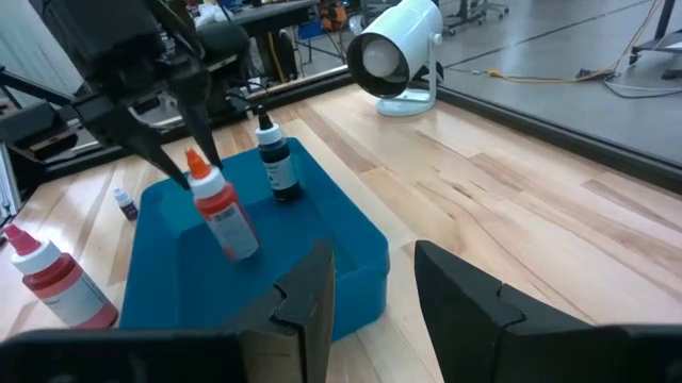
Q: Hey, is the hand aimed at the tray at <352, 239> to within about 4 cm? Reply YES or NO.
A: NO
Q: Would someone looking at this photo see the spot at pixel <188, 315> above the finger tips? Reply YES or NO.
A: NO
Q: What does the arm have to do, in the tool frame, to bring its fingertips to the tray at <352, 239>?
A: 0.2 cm to the left, 9.6 cm down, 18.7 cm forward
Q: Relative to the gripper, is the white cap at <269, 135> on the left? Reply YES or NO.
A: YES
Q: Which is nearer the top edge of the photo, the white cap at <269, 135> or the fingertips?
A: the white cap at <269, 135>
